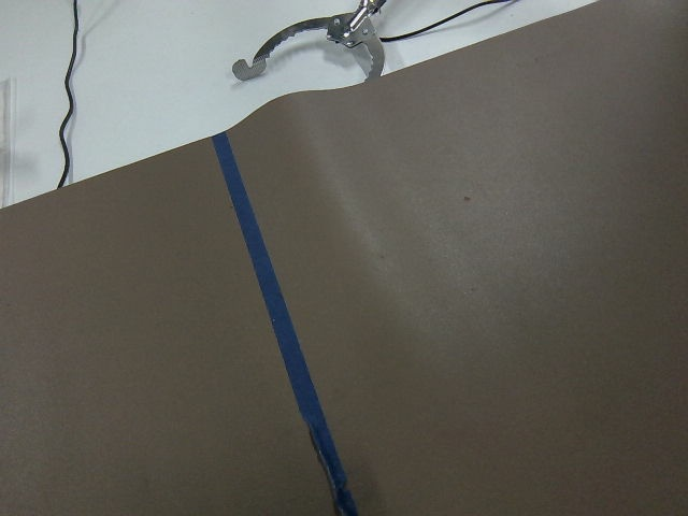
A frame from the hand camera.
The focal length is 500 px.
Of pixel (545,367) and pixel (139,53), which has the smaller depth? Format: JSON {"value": "pixel (545,367)"}
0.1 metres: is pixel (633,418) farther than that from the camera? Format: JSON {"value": true}
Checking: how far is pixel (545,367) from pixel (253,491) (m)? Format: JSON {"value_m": 0.15}
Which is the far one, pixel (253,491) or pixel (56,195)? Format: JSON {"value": "pixel (56,195)"}
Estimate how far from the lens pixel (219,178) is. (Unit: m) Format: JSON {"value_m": 0.31}
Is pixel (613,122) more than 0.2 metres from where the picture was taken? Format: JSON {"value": true}
